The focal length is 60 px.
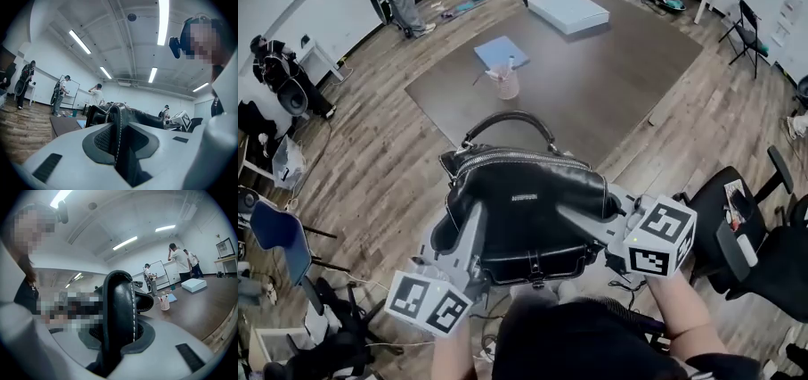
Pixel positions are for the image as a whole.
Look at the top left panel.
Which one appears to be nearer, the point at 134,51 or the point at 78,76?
the point at 134,51

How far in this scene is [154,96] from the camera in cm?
393.4

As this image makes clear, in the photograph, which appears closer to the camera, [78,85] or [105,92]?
[78,85]

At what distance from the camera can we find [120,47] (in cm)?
218.9

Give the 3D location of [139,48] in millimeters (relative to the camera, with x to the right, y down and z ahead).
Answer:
(895, -2132, 2091)

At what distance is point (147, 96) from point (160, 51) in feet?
10.16

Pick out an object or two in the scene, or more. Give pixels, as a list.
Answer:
- backpack [118, 126]

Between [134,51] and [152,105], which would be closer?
[134,51]

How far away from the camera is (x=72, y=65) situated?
2572 millimetres

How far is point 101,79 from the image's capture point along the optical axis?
526.4 cm

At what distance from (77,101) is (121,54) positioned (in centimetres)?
403.0

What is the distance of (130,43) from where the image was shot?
1.92m

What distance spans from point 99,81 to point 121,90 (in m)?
2.25

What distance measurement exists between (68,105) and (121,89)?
414.5 cm

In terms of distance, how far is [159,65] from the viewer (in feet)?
8.65

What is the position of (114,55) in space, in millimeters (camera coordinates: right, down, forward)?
(-263, -2156, 2733)

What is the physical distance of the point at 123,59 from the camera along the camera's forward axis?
287.1cm

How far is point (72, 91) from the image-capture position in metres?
2.76
